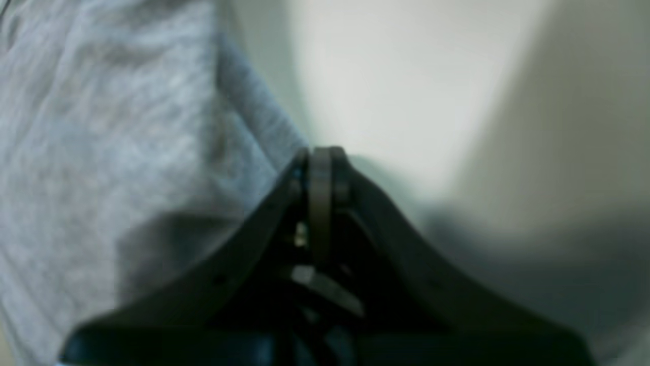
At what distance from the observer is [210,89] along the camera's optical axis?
0.394 ft

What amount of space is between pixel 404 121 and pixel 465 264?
0.226 feet

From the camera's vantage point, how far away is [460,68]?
118mm

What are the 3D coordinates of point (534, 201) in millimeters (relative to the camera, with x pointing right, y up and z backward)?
(89, -8, -118)

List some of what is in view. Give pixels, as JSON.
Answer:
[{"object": "t-shirt", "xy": [101, 127]}]

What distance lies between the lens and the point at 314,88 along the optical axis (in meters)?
0.125

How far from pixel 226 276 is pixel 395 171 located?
0.286 feet

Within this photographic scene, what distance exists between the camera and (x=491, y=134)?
4.65 inches

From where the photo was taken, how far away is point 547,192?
4.62 inches

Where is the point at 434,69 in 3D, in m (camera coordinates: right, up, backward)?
(0.047, 0.049, -0.119)

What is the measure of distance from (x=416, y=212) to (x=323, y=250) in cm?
5.1

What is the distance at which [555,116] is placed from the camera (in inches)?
4.52

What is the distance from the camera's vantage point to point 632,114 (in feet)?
0.365

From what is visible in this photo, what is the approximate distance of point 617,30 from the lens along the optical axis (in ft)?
0.360

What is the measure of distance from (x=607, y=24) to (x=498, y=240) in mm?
98
